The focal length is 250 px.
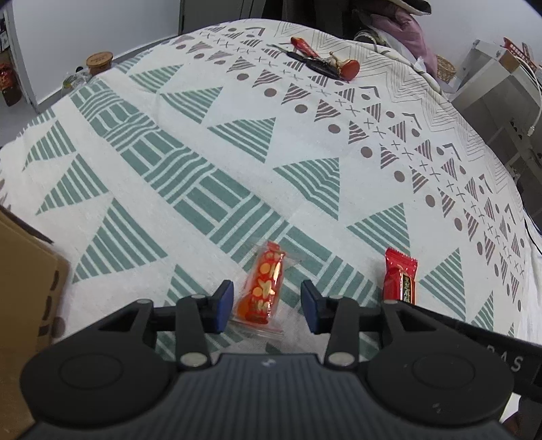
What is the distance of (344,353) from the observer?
63 mm

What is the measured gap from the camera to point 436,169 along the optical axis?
0.902 ft

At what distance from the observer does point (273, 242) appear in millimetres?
187

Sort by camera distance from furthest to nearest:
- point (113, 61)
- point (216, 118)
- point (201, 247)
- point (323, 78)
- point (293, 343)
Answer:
point (113, 61) → point (323, 78) → point (216, 118) → point (201, 247) → point (293, 343)

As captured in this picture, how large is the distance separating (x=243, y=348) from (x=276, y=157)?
0.164 metres

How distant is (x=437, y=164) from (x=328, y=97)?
17.4cm

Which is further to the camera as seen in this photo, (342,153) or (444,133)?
(444,133)

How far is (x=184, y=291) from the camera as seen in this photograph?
0.158 m

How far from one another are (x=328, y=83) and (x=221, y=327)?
357 mm

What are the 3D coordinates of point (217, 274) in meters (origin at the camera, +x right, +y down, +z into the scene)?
(-0.034, 0.033, 0.169)

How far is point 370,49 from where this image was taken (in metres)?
0.387

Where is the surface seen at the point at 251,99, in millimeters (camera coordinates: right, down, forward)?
(-18, -146, 266)

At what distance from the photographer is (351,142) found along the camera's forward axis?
0.261 meters

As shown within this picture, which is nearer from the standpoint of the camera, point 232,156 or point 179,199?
point 179,199

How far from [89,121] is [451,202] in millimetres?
436

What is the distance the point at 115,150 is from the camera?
0.202m

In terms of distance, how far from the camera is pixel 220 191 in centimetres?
20.1

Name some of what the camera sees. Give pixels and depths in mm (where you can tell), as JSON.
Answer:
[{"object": "cardboard box", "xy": [24, 304]}, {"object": "cork-lidded jar", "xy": [97, 63], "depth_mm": 743}, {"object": "grey cabinet", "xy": [501, 101]}, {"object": "patterned tablecloth", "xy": [271, 143], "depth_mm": 236}]
